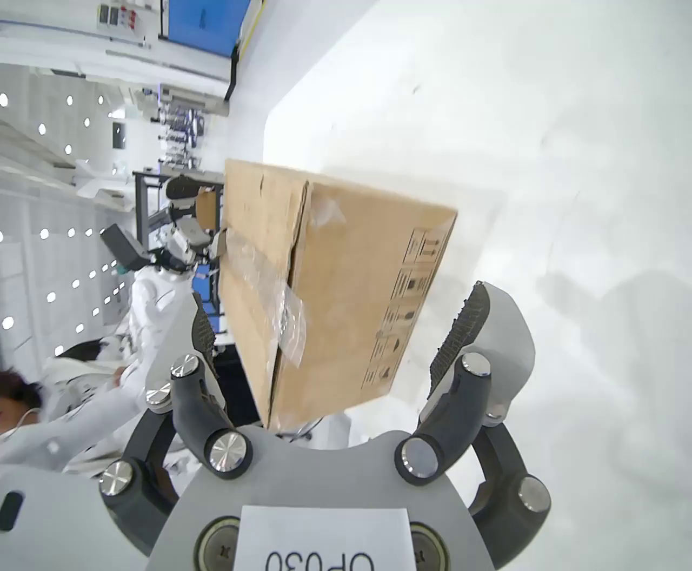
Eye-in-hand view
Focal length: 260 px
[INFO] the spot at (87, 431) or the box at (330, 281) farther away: The spot at (87, 431)
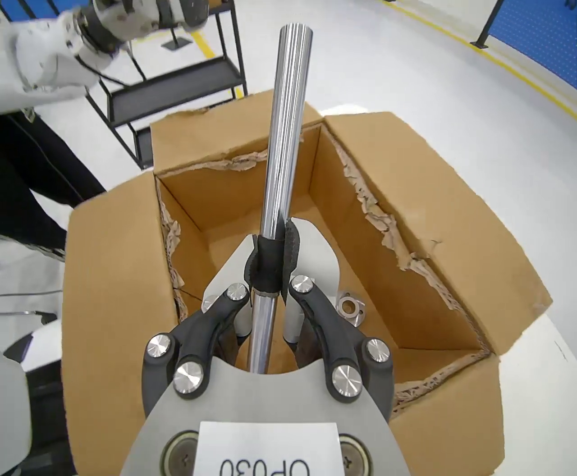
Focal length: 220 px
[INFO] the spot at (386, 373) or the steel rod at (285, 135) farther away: The steel rod at (285, 135)
